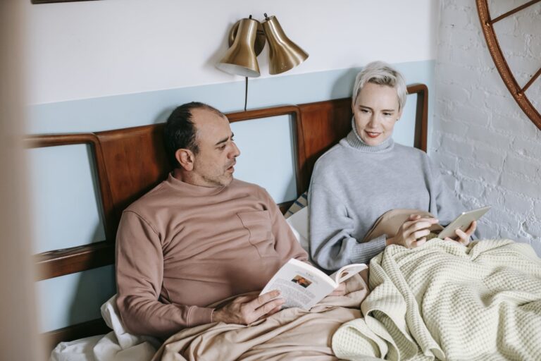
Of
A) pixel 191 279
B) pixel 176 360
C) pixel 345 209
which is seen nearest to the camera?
pixel 176 360

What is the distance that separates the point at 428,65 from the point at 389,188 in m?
0.72

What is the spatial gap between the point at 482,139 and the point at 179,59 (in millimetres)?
1329

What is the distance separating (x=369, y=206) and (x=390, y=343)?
640mm

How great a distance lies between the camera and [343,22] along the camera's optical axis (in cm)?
226

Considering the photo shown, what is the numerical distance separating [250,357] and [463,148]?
1511mm

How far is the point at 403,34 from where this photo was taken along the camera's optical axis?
2441 millimetres

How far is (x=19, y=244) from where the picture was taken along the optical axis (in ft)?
0.99

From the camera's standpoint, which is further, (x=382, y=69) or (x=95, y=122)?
(x=382, y=69)

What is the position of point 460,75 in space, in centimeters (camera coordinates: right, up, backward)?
(82, 45, -246)

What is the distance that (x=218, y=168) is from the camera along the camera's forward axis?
5.99 ft

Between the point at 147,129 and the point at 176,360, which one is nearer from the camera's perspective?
the point at 176,360

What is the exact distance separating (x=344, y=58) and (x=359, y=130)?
0.33 m

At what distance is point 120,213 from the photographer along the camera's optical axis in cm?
184

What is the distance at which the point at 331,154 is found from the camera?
7.09ft

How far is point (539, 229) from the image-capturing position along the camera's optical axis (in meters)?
2.27

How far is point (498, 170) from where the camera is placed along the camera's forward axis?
7.83ft

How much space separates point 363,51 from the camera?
235cm

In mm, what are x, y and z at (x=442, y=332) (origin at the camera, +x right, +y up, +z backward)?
(470, -416, -1563)

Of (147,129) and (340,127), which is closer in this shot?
(147,129)

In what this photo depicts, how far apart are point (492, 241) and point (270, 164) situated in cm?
84

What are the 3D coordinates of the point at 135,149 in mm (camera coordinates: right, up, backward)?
(-433, 98, -1832)

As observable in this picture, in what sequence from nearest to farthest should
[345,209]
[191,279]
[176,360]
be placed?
[176,360], [191,279], [345,209]
